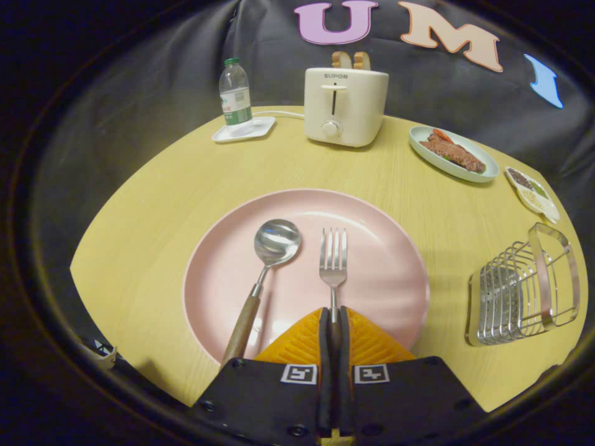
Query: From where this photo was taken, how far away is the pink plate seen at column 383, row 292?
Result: That's 6.1 in.
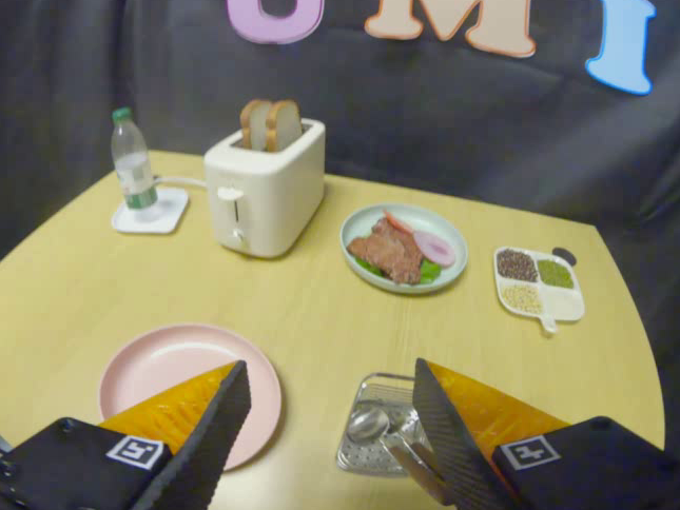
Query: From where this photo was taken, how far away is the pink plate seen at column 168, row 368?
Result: That's 13.6 in.
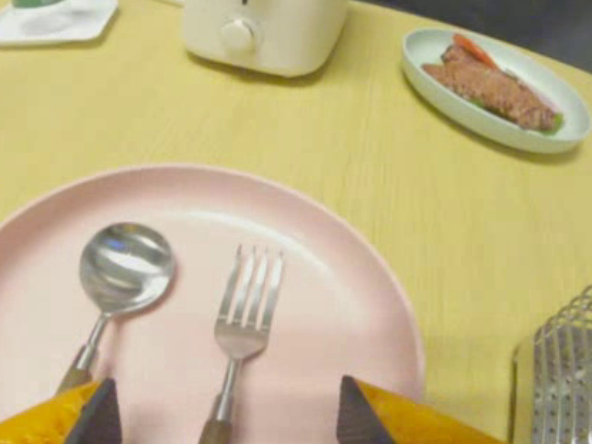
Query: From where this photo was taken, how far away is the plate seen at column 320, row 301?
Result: That's 8.8 in.
